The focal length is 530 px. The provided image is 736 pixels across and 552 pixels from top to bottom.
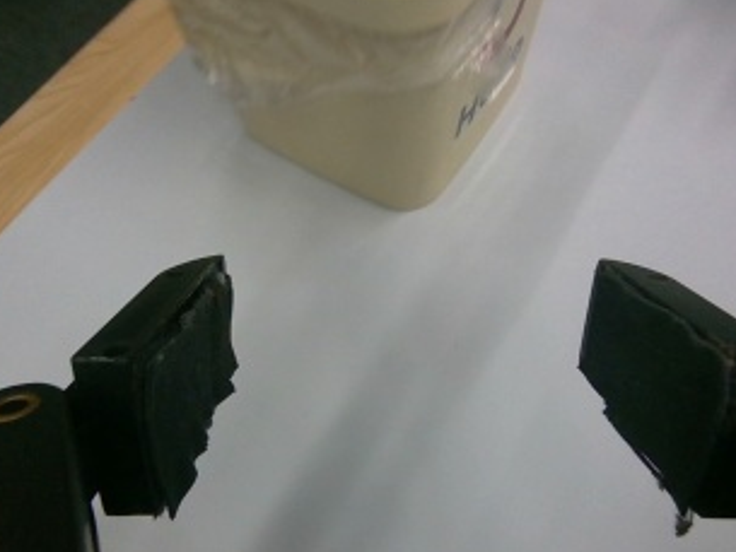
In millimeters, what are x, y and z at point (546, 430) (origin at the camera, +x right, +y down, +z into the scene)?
(83, 72, 244)

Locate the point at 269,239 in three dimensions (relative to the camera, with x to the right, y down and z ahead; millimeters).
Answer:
(-57, -21, 300)

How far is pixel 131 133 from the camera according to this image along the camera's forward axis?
34.5 centimetres

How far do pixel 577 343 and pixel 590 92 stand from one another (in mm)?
165

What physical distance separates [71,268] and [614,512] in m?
0.311

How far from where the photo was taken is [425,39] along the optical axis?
18.3 centimetres

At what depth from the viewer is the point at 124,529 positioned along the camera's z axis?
0.241 m

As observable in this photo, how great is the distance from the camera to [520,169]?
305 millimetres

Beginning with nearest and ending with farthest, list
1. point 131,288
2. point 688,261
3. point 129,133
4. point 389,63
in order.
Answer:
point 389,63, point 688,261, point 131,288, point 129,133

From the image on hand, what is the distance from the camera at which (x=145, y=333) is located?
2.83 inches

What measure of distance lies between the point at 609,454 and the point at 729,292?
10.6 cm

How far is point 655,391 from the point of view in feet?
0.268

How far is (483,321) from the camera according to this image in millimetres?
268

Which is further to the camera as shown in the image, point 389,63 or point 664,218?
point 664,218

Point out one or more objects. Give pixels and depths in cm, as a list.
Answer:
- tub (380, 95): 21.3 cm

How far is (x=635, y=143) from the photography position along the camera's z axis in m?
0.307

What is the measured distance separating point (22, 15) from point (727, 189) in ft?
5.905

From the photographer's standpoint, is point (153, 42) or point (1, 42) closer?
point (153, 42)
